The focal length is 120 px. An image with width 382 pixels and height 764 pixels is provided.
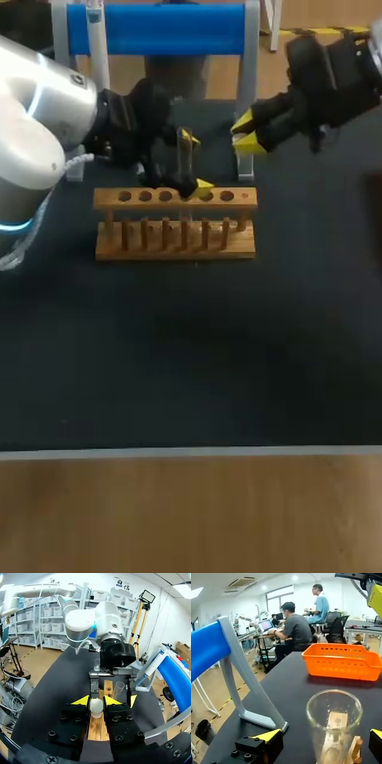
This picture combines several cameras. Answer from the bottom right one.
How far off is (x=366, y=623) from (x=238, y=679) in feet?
9.284

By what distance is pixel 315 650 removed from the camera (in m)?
0.524

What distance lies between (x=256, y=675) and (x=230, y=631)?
2.256 m

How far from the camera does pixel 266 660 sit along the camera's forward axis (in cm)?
258.7

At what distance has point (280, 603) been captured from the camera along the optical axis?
5.601 metres

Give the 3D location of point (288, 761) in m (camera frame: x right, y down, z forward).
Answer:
(-0.012, 0.182, 0.189)

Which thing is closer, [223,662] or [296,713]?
[223,662]

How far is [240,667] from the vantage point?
20.7cm

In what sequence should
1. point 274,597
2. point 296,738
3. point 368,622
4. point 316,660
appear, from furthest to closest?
1. point 274,597
2. point 368,622
3. point 316,660
4. point 296,738

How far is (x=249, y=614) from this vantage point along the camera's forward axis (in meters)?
5.170

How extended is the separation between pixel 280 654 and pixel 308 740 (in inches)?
76.03

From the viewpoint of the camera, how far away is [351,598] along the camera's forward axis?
3772 mm

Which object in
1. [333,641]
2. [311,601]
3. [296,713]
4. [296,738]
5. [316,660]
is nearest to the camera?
[296,738]

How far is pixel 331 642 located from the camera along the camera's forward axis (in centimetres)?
134.0

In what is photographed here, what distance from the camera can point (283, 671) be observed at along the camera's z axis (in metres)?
0.532

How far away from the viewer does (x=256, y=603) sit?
5.468m

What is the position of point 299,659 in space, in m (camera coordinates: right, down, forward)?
(0.066, -0.046, 0.621)

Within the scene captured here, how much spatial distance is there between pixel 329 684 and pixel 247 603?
5.952 meters

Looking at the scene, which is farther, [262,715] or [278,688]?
[278,688]

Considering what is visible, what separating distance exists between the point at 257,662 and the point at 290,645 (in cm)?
141.0

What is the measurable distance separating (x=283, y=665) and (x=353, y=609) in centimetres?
488.7

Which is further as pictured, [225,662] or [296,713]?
[296,713]

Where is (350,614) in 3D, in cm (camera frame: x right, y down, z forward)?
(241.0, -233.7, 408.3)
